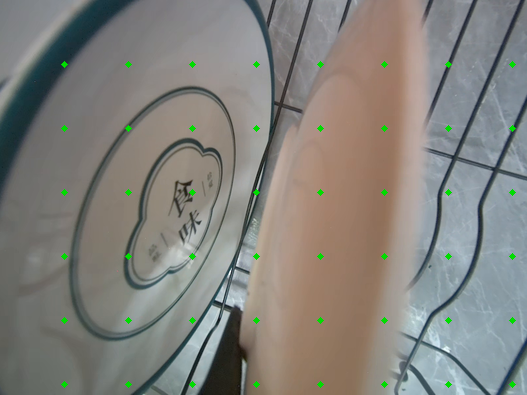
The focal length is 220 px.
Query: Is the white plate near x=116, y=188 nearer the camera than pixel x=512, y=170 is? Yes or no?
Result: yes
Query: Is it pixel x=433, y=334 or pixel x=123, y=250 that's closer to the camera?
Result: pixel x=123, y=250
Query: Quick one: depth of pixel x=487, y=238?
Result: around 19.3 centimeters
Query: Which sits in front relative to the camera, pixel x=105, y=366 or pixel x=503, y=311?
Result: pixel x=105, y=366
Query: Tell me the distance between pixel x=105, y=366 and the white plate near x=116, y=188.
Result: around 6.9 centimeters
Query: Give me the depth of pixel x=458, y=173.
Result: around 18.8 centimeters
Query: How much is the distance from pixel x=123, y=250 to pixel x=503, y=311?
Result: around 29.0 centimeters
